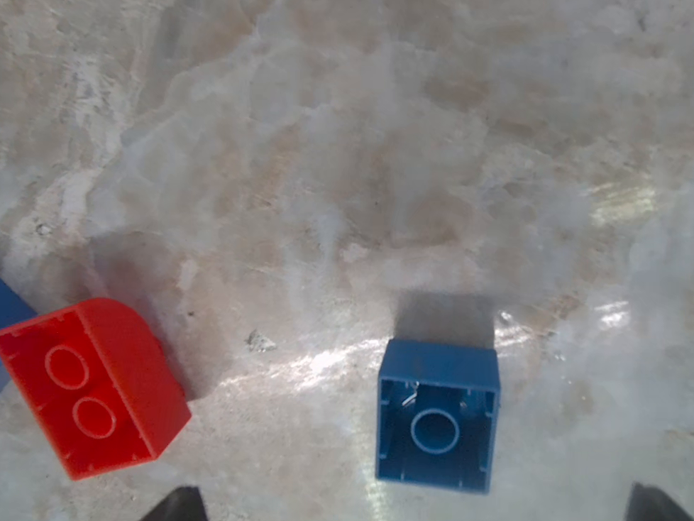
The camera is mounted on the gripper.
### Would turning the camera left reduce the error in centring the red curved lego near column 85, row 361?
Options: no | yes
yes

### Does the red curved lego near column 85, row 361 come before or after the image centre in a right-to-left scan?
Options: before | after
after

